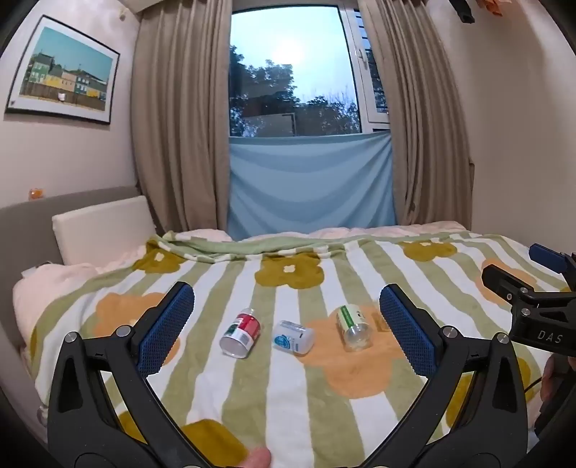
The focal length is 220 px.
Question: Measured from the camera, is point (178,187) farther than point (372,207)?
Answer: No

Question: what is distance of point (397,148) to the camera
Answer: About 1165 millimetres

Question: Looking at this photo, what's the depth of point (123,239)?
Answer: About 859 millimetres

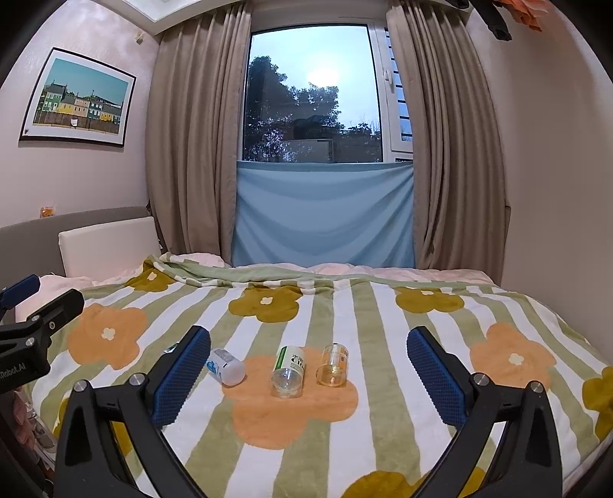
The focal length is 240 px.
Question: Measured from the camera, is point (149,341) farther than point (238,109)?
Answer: No

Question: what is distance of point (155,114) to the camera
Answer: About 1065 millimetres

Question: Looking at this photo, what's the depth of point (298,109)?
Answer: About 1241 millimetres

